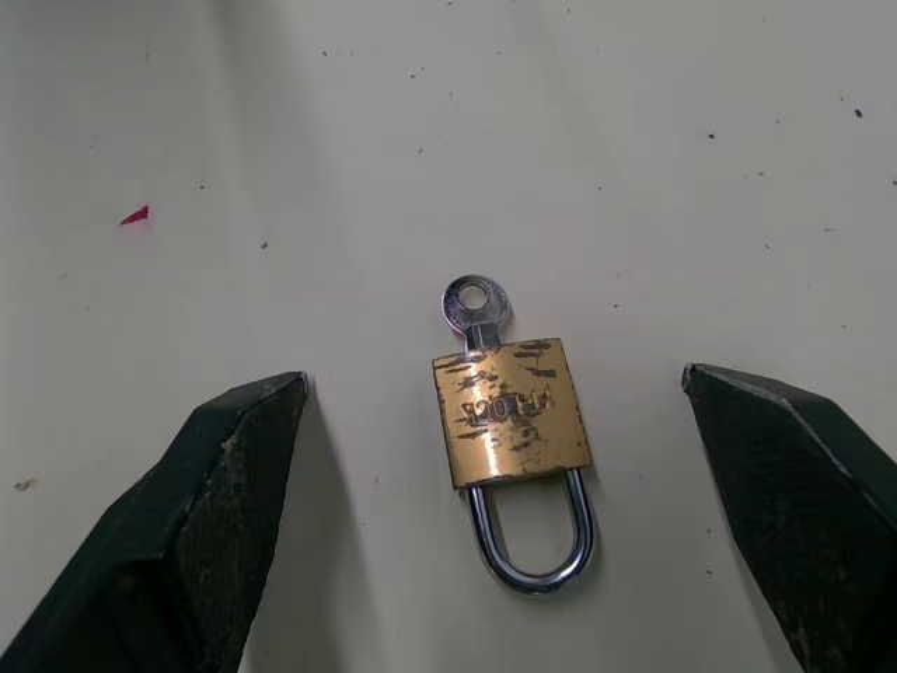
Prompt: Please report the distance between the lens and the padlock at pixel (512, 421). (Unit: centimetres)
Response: 9.3 cm.

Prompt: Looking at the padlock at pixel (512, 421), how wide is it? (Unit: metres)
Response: 0.023 m.

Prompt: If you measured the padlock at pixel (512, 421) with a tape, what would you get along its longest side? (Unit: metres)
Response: 0.057 m.

